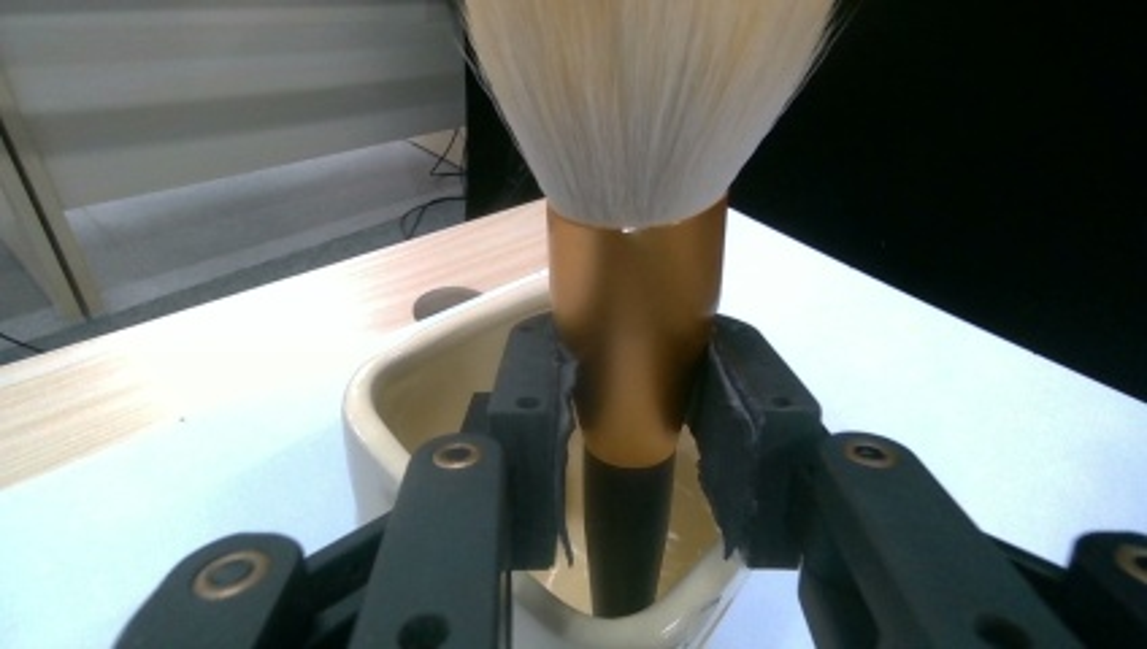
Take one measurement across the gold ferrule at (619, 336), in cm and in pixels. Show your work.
Actual size ≈ 2.2 cm
Opposite edges: (564, 340), (707, 331)
Apparent size = √((707 − 564)² + (340 − 331)²) = 143 px
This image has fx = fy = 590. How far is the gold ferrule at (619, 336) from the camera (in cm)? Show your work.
Distance = focal length × actual size ÷ apparent size = 590 × 2.2 ÷ 143 = 9.1 cm
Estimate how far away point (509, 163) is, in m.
1.250
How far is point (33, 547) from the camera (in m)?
0.187
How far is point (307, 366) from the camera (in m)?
0.269
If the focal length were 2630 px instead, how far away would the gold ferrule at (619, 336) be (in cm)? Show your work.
Distance = focal length × actual size ÷ apparent size = 2630 × 2.2 ÷ 143 = 40.5 cm
